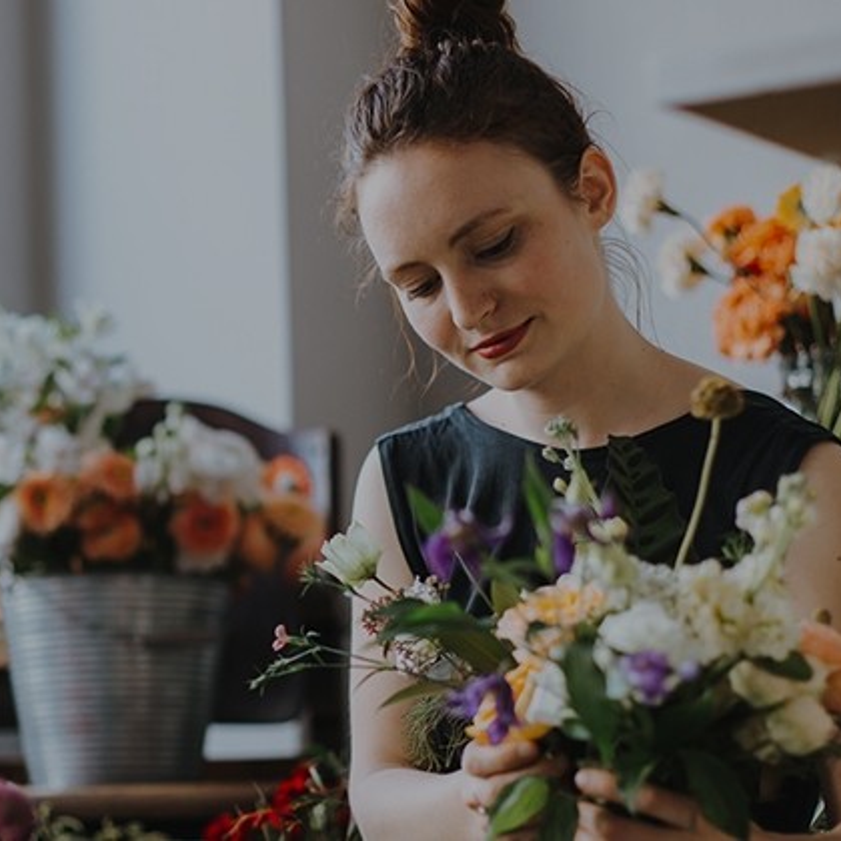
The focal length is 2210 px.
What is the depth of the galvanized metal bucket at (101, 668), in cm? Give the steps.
Endpoints: (1, 610), (228, 610)
Physical size ≈ 29.4 cm
Size in the image = 228 - 1 = 227 px
Distance from the camera = focal length × physical size / size in the image = 2210 × 29.4 / 227 = 286.2 cm
